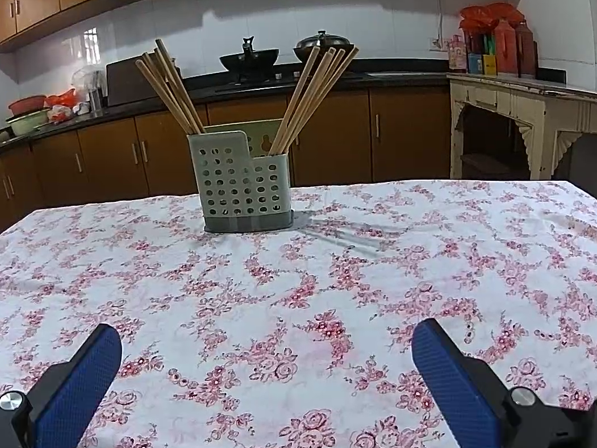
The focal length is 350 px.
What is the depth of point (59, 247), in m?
0.51
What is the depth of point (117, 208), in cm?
64.1
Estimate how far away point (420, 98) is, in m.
1.45
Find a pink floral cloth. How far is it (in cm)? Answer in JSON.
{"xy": [269, 394], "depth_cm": 23.9}
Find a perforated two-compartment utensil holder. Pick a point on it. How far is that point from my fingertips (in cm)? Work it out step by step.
Where the fingertips would meet: at (270, 320), depth ≈ 12.9 cm
Perforated two-compartment utensil holder: at (244, 184), depth ≈ 46.4 cm
Forward = object depth − fingertip depth = 46.4 − 12.9 = 33.5 cm
Right of the fingertips ≈ -3.2 cm
Down from the fingertips ≈ -8.9 cm
Straight-line distance = √(forward² + right² + down²) = √(33.5² + (-3.2)² + (-8.9)²) = 34.8 cm
